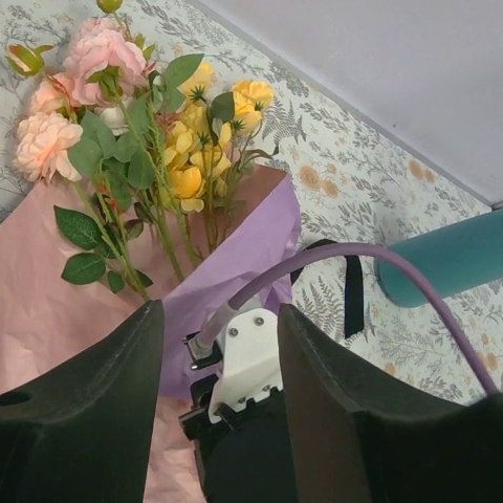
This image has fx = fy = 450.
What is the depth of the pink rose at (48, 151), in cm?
41.6
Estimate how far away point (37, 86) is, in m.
0.458
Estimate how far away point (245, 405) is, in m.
0.296
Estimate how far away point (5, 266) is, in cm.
36.7
